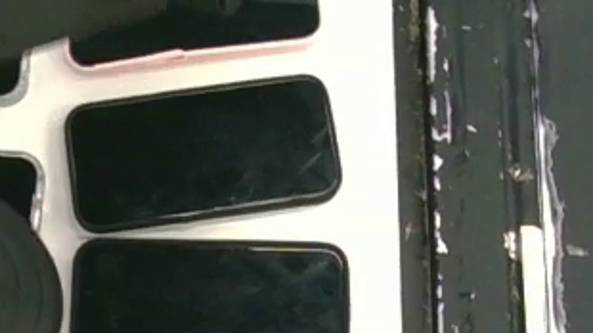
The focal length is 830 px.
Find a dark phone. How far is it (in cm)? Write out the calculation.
Location: (207, 154)
Edge pixels: (71, 172), (332, 136)
Size in the image = √((332 - 71)² + (172 - 136)²) = 263 px
True size ≈ 14.8 cm
Depth = focal length × true size / size in the image = 830 × 14.8 / 263 = 46.7 cm
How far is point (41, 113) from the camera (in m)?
0.480
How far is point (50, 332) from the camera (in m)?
0.344
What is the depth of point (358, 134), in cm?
47.4
